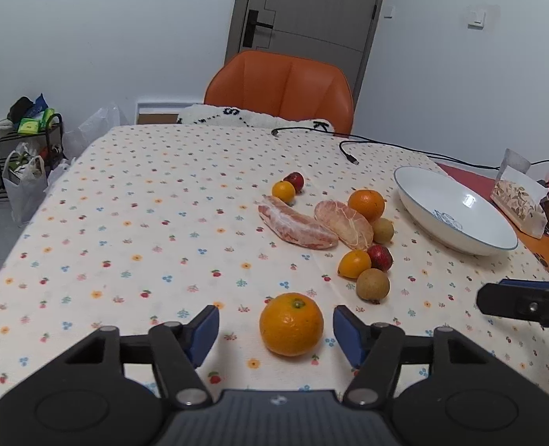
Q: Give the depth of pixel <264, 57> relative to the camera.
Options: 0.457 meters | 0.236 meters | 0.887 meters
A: 0.887 meters
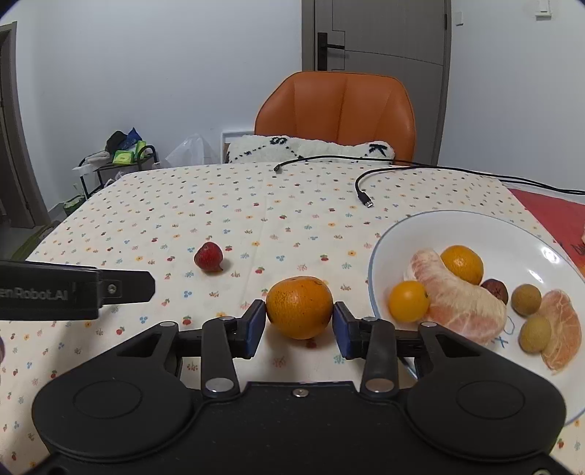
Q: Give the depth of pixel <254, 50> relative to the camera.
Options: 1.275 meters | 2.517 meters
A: 1.275 meters
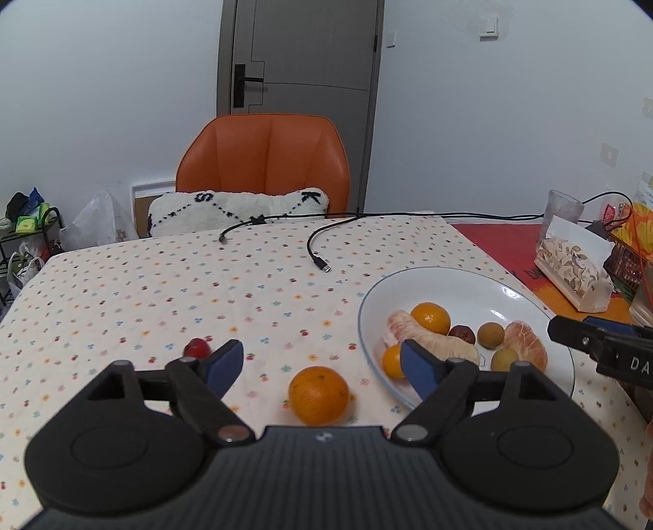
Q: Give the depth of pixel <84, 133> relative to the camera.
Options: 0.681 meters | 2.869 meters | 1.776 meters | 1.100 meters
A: 1.100 meters
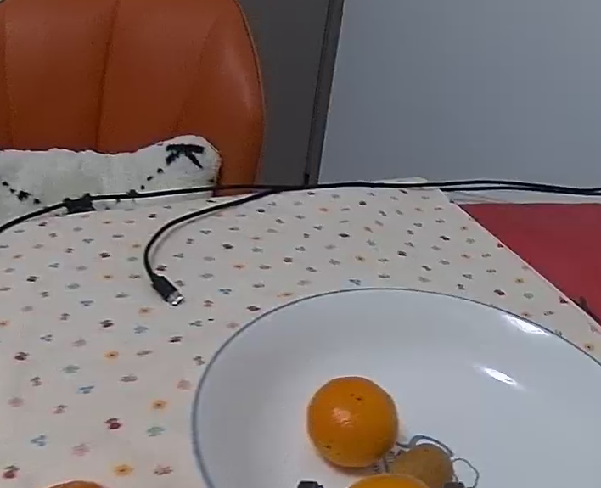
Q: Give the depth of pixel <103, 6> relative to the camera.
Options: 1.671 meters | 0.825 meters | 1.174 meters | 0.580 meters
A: 0.825 meters
